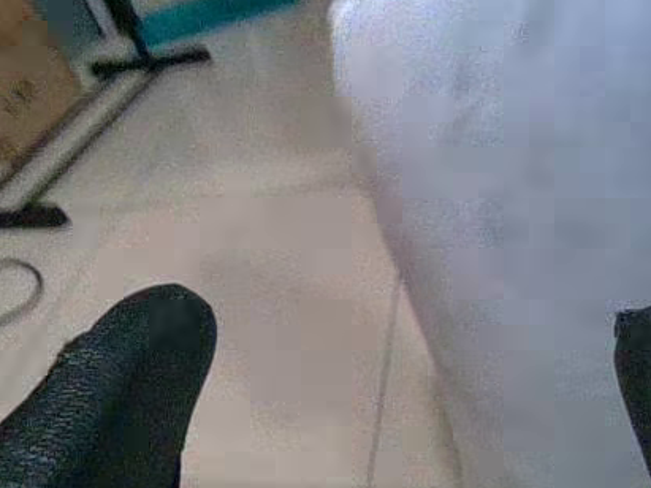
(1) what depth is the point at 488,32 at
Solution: Close to 0.241m.
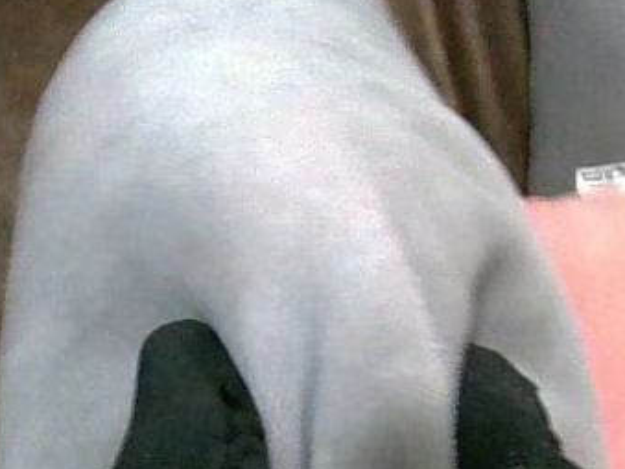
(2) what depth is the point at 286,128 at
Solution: Close to 0.092m.
